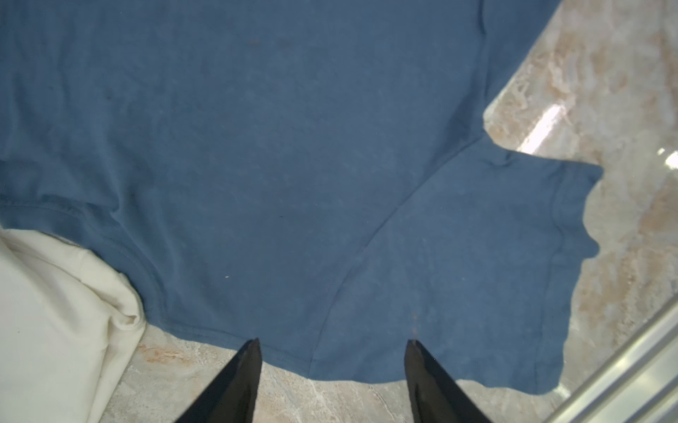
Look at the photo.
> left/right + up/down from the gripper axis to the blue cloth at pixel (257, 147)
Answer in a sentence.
To center the blue cloth at pixel (257, 147) on the tool axis, the gripper moves 5.8 cm to the left and 4.9 cm up.
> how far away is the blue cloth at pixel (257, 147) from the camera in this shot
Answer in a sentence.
The blue cloth at pixel (257, 147) sits about 18.2 cm away.
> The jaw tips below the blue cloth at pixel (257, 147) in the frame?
Yes.
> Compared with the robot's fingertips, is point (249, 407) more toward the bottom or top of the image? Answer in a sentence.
Point (249, 407) is closer to the bottom edge than the robot's fingertips.
